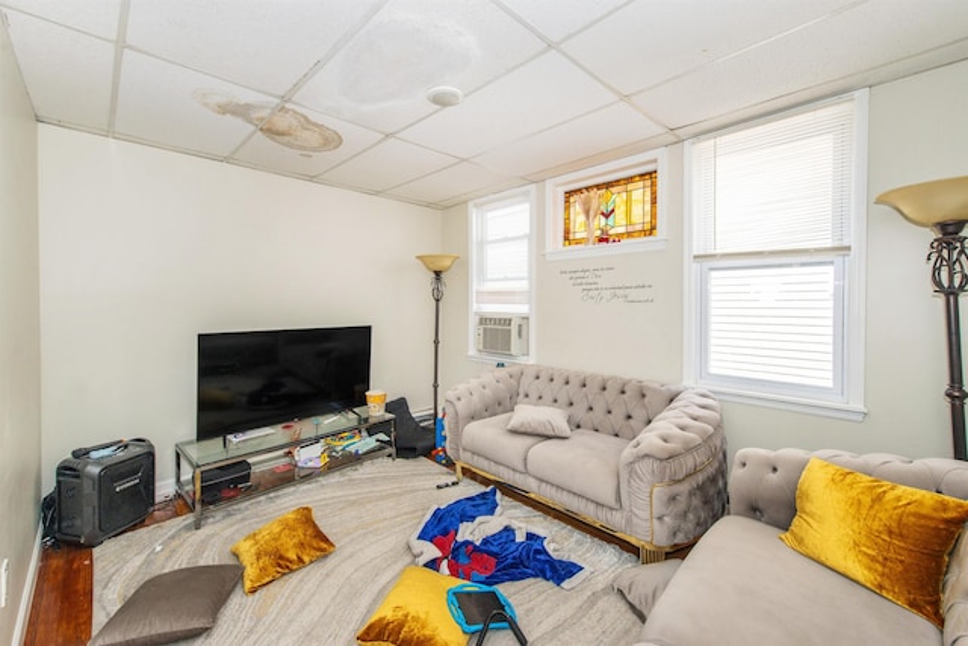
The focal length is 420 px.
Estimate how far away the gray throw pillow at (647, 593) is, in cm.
194.2
